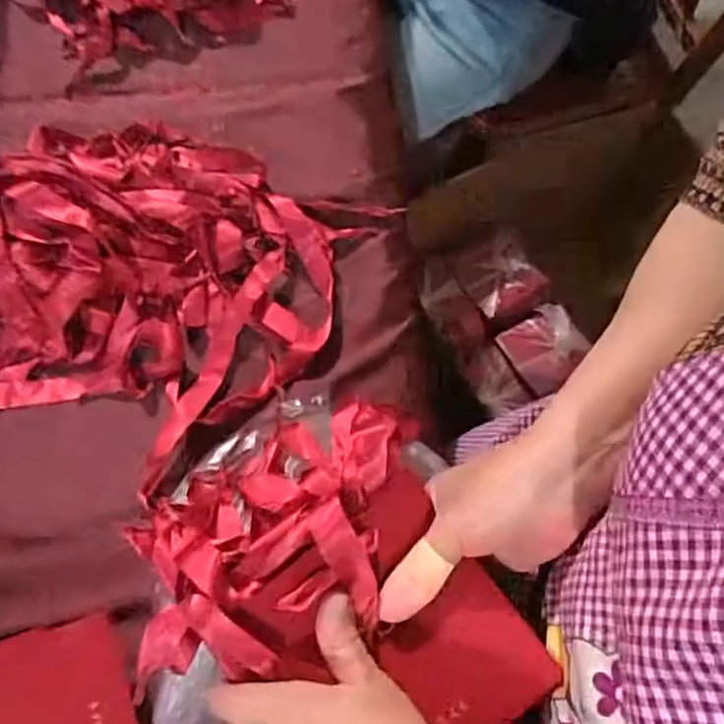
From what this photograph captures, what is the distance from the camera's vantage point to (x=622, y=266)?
3.875ft

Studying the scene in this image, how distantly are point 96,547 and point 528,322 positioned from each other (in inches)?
34.43

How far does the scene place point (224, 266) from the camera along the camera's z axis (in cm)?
54.9

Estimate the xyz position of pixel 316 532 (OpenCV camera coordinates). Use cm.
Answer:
(-2.4, 9.0, 34.1)

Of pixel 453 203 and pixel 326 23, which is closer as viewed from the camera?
pixel 326 23

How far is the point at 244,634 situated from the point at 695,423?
24.1 centimetres

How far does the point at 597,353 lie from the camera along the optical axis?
343 mm

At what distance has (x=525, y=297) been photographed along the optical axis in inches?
46.42

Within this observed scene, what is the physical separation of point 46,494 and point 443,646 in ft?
1.11

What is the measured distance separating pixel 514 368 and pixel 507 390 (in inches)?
2.19

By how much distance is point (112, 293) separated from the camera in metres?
0.53

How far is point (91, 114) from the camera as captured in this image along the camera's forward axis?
0.64m

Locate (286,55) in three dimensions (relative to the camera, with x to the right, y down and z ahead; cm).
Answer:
(-8.0, -32.4, 68.0)

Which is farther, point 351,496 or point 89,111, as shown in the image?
point 89,111

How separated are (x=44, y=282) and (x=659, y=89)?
1.08 metres

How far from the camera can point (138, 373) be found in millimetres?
530

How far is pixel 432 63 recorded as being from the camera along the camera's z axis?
1.03m

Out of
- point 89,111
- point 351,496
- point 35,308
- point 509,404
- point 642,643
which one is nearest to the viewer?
point 642,643

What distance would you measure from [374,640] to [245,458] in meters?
0.17

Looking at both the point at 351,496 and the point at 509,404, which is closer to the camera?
the point at 351,496

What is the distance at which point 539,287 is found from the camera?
1.18m

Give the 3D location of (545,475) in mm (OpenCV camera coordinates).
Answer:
(94, 58, 329)

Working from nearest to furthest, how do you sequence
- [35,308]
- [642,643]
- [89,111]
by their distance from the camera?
[642,643] → [35,308] → [89,111]
